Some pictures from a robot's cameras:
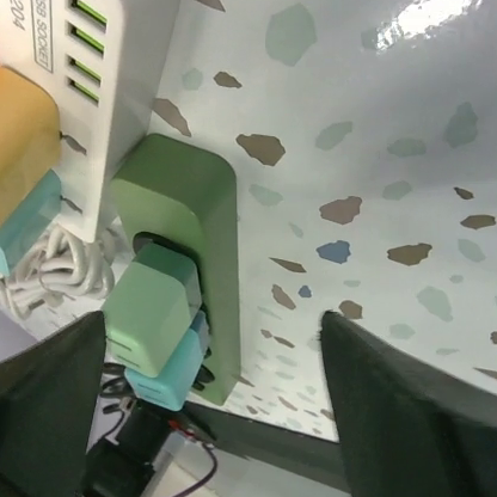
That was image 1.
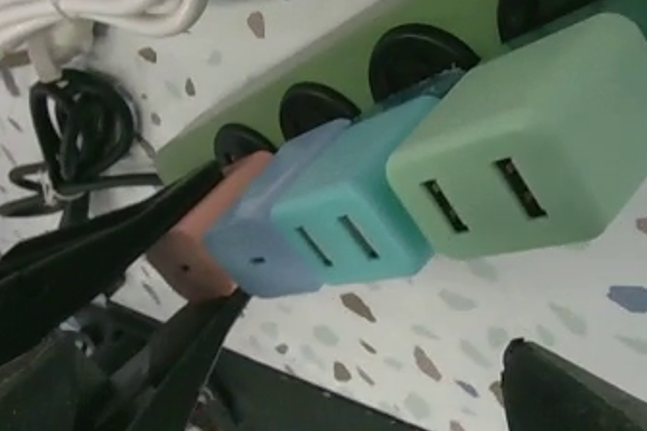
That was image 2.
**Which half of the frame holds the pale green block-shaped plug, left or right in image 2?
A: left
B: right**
B

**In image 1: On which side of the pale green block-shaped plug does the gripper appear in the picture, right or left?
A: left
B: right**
B

